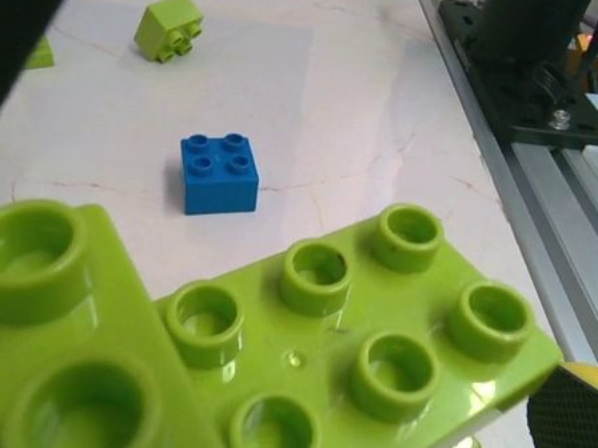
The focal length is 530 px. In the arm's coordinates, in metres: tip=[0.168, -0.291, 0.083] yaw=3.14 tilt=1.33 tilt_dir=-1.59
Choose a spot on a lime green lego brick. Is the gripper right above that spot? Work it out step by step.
Lime green lego brick: pixel (343, 356)
Spot straight below the gripper: (275, 390)
Error right in the image ≈ 0.007 m
Error up in the image ≈ -0.011 m (measured parallel to the ground, though from here the point appears above the landing spot)
Image right, in the arm's axes = (cos(yaw), sin(yaw)) = (cos(3.14), sin(3.14)) = (-1.000, 0.002)
Image up, in the arm's axes = (-sin(yaw), cos(yaw)) = (-0.002, -1.000)
Move = error right × image right + error up × image up = 0.007 × (-1.000, 0.002) + (-0.011) × (-0.002, -1.000) = (-0.007, 0.011) m
New position = tip + move = (0.168, -0.291) + (-0.007, 0.011) = (0.161, -0.280) m
Length of the move = √((-0.007)² + 0.011²) = 0.013 m
Lined up (within 0.02 m)? 0.013 < 0.02, so yes
